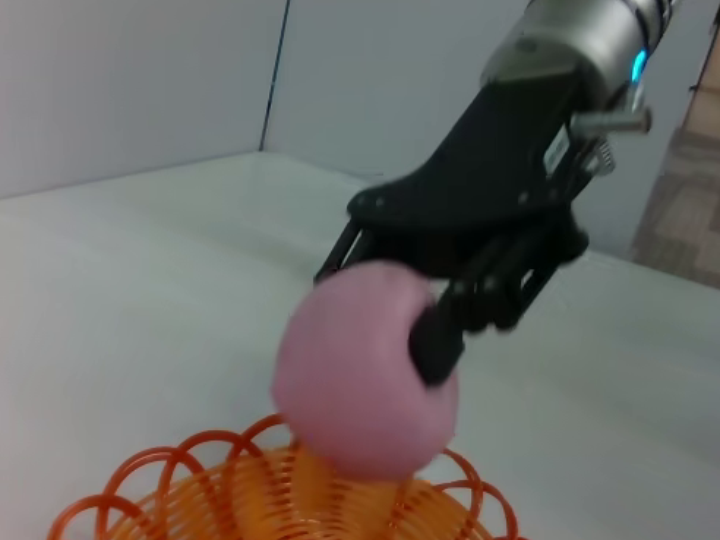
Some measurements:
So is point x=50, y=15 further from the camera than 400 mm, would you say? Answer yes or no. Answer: Yes
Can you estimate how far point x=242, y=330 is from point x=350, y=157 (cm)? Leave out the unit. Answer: 47.8
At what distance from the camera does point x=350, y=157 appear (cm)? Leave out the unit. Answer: 97.4
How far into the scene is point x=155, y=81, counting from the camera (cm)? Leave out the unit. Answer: 75.7
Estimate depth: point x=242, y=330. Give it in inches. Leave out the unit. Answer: 20.8
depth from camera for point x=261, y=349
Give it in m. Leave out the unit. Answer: 0.508
